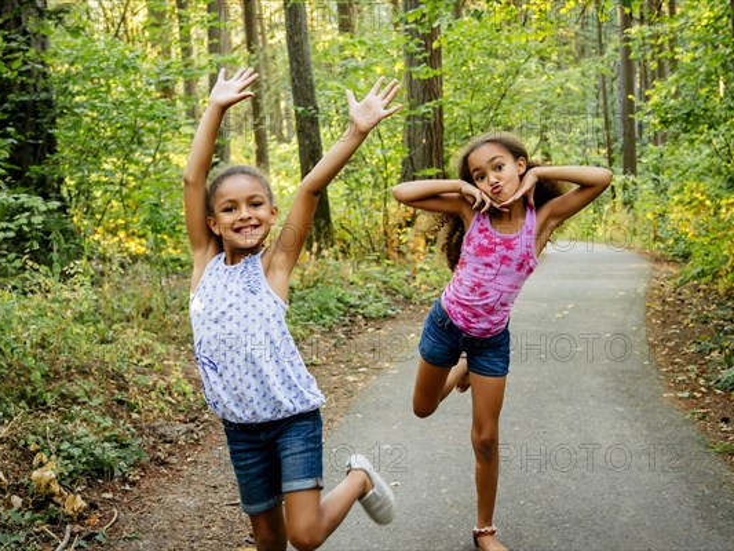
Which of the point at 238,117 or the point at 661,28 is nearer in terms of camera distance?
the point at 661,28

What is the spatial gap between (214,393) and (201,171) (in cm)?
102

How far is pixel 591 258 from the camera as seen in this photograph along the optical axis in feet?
59.5

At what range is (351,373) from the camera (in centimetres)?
782

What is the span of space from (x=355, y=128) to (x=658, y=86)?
11.0 meters

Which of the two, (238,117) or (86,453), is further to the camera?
(238,117)

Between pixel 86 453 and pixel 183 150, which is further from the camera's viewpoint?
pixel 183 150

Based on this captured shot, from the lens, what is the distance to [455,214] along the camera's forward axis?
4166mm

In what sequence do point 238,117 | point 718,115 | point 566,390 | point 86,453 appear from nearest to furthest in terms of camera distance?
point 86,453 → point 566,390 → point 718,115 → point 238,117

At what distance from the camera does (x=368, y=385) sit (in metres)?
7.41

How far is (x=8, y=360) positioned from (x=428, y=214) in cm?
326

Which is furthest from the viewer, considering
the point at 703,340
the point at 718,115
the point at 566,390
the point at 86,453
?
the point at 718,115

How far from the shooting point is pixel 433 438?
5.85m

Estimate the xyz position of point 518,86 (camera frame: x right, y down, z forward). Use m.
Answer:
(3.58, -4.48, 17.29)

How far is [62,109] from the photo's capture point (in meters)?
8.51

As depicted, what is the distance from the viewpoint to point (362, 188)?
14.0m

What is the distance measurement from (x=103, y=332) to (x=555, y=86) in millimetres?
15833

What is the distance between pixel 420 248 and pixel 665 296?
4107mm

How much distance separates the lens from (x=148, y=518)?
4531 mm

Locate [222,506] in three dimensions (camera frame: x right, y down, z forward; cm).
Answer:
(-96, 152, 479)

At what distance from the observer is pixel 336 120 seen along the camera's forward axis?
13.8 meters

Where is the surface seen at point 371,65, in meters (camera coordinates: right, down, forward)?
(0.07, -3.73, 12.94)

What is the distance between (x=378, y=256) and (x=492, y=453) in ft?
31.0
